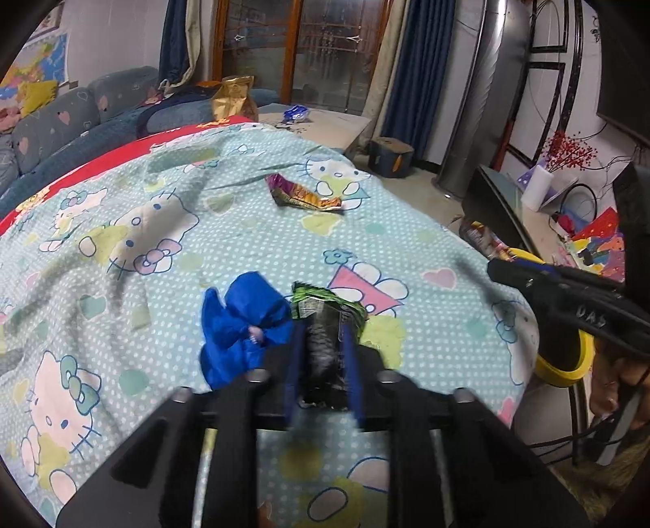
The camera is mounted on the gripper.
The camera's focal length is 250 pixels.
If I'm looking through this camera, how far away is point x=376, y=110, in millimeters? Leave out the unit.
1634
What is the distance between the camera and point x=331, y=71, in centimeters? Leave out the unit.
178.0
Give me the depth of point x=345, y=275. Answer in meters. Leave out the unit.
0.184
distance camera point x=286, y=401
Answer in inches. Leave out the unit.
2.6
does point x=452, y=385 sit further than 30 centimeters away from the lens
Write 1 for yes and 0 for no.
0
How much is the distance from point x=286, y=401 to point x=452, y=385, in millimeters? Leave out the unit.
115
